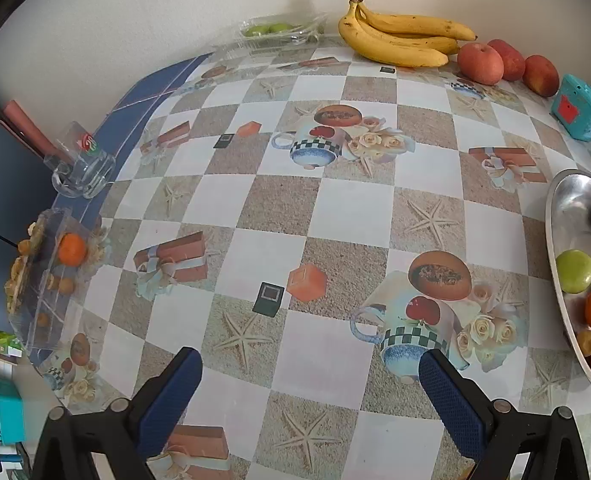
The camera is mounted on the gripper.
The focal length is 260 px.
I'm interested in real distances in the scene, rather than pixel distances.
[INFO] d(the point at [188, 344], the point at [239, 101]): 30.2 centimeters
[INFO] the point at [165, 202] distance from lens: 27.0 centimeters
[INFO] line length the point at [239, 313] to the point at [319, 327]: 6.4 centimeters
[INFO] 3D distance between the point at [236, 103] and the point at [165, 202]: 16.4 centimeters
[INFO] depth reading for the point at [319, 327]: 17.8 centimeters
